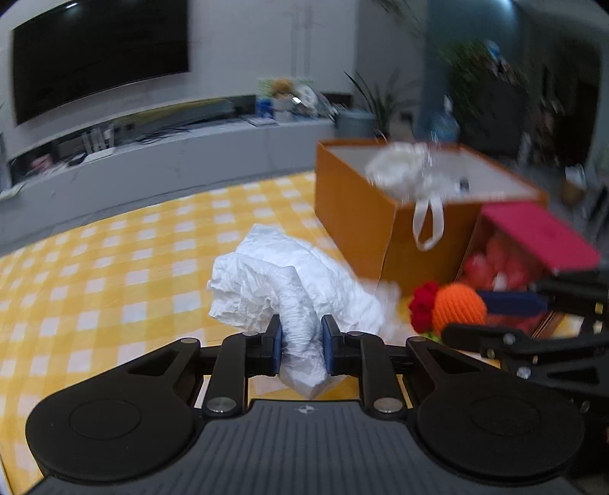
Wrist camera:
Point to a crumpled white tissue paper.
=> (289, 285)
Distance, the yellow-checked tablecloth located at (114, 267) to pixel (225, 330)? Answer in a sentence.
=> Measured point to point, the yellow-checked tablecloth located at (114, 267) and pixel (225, 330) are 8.1 in apart.
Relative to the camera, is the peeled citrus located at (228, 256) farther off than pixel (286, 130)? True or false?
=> I can't spot any peeled citrus.
